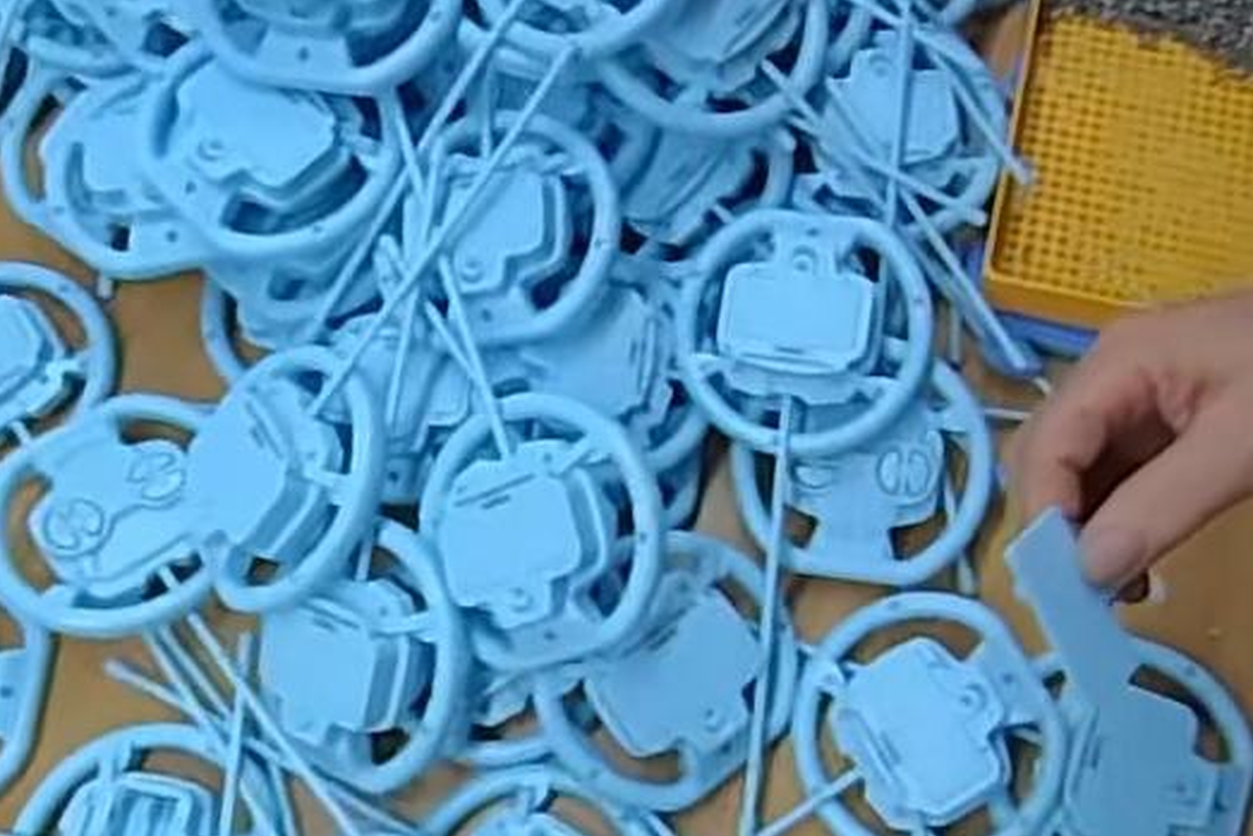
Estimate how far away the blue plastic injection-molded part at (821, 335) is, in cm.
55.1
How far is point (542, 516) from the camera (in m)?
0.484
